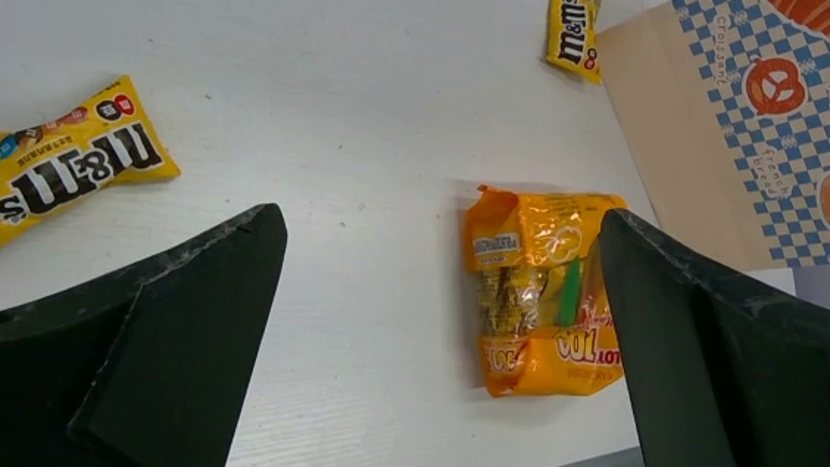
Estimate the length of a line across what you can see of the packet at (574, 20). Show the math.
Actual size ~ 4.7 cm
Edge pixels: (549, 19), (595, 21)
Apparent size = sqrt((595 - 549)**2 + (21 - 19)**2) = 46 px
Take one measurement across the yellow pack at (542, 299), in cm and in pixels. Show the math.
Actual size ~ 14.4 cm
Edge pixels: (540, 393), (545, 195)
Apparent size = sqrt((545 - 540)**2 + (393 - 195)**2) = 198 px
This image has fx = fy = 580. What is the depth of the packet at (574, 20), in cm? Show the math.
Distance from the camera = focal length * actual size / apparent size = 580 * 4.7 / 46 = 59.3 cm
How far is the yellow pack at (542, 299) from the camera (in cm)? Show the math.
Distance from the camera = focal length * actual size / apparent size = 580 * 14.4 / 198 = 42.2 cm
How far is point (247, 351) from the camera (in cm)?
12.7
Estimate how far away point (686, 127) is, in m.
0.560
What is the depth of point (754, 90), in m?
0.510
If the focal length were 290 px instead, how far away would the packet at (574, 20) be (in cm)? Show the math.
Distance from the camera = focal length * actual size / apparent size = 290 * 4.7 / 46 = 29.6 cm
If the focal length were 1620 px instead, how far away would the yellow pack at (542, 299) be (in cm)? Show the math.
Distance from the camera = focal length * actual size / apparent size = 1620 * 14.4 / 198 = 117.8 cm
